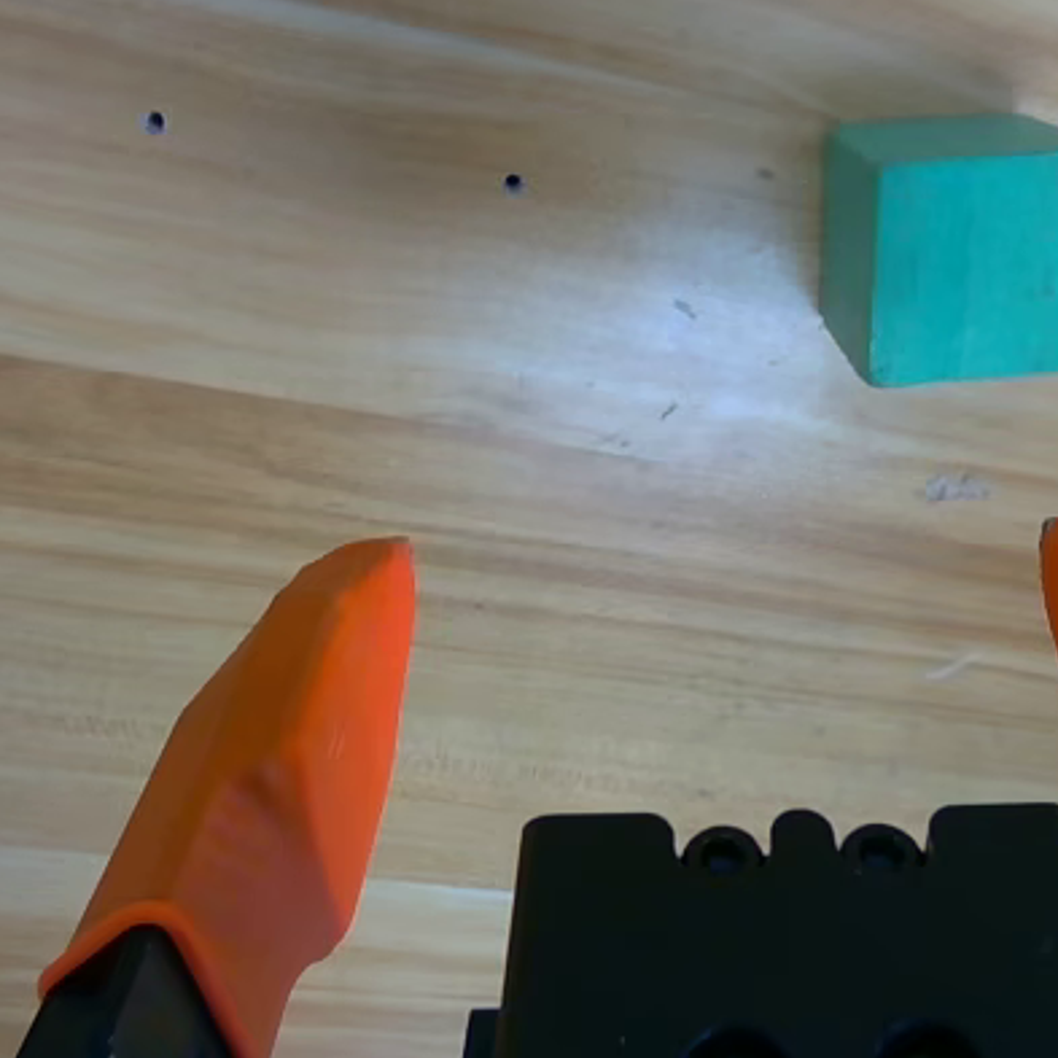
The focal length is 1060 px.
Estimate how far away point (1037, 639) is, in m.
0.27
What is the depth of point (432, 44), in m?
0.20
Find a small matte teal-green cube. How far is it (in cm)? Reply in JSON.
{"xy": [965, 224], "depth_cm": 17.9}
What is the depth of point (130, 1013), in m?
0.07
